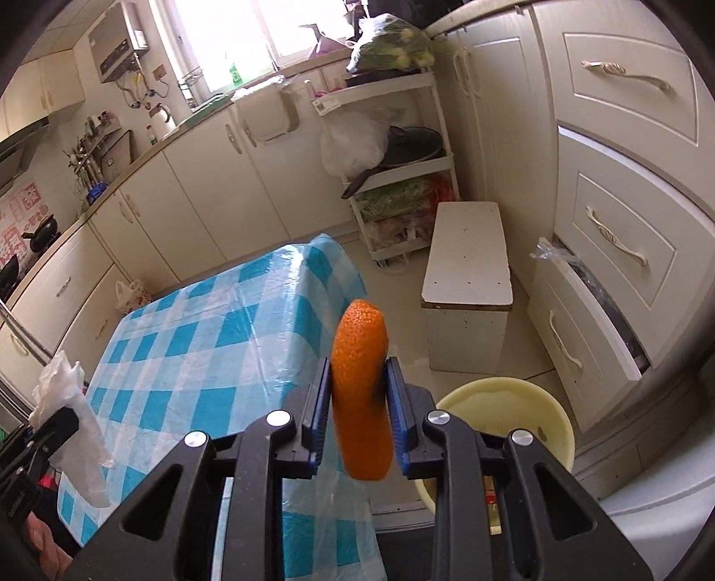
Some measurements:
pixel (433, 465) depth	6.5 centimeters.
distance pixel (461, 279) to pixel (487, 106)	44.1 centimeters.
depth of pixel (487, 106)	48.5 centimeters.
measured distance pixel (433, 465) to pixel (232, 201)	123.0 centimeters.
dist pixel (510, 135) to pixel (441, 287)	38.1 centimeters.
